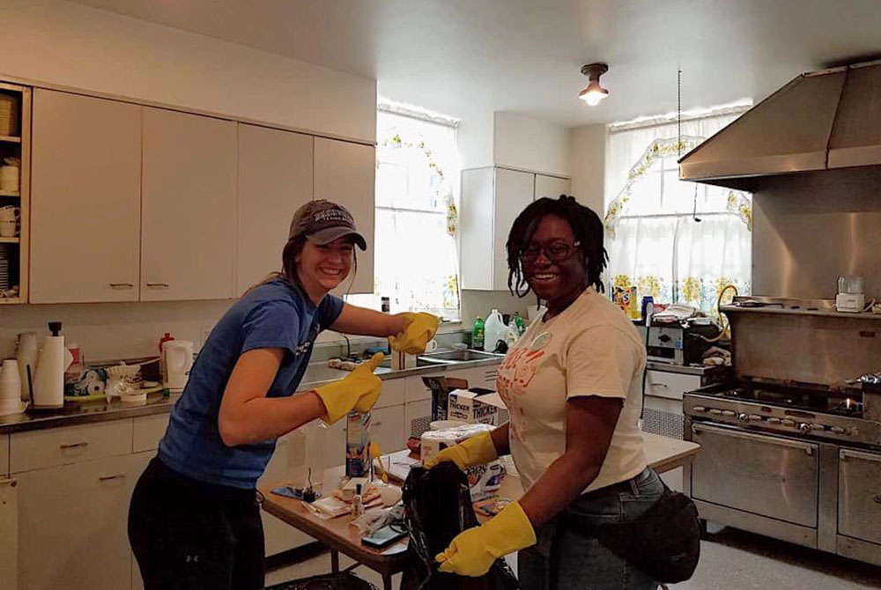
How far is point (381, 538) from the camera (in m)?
1.68
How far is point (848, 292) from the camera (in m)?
3.70
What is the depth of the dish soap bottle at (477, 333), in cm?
508.2
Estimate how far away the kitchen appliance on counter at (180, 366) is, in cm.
324.0
